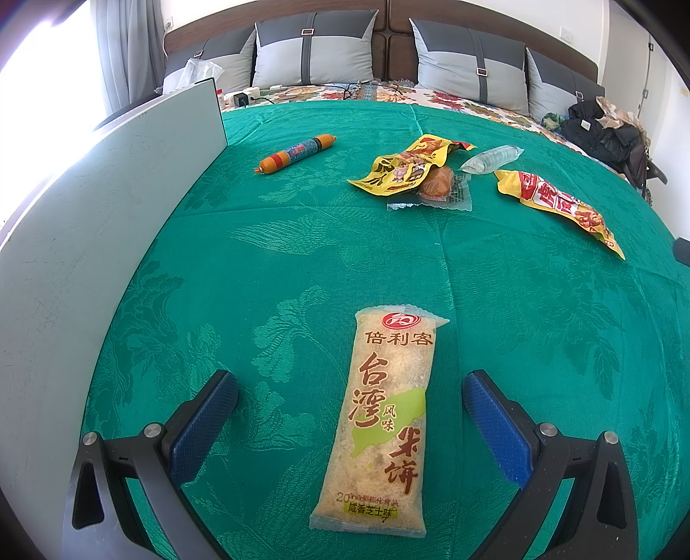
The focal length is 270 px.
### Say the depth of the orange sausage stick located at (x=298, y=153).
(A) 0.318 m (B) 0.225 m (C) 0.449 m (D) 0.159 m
(B) 0.225 m

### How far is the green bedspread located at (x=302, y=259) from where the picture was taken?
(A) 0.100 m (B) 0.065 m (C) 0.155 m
(C) 0.155 m

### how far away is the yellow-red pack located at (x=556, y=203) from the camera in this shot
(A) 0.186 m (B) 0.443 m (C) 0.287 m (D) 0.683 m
(A) 0.186 m

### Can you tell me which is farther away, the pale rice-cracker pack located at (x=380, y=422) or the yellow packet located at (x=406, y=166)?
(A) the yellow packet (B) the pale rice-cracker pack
(A) the yellow packet

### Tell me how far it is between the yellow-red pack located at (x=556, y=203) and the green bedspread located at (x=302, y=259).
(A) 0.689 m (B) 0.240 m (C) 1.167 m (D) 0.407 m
(B) 0.240 m

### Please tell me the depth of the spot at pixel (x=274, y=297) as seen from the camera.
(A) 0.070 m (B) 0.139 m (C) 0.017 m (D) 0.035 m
(B) 0.139 m

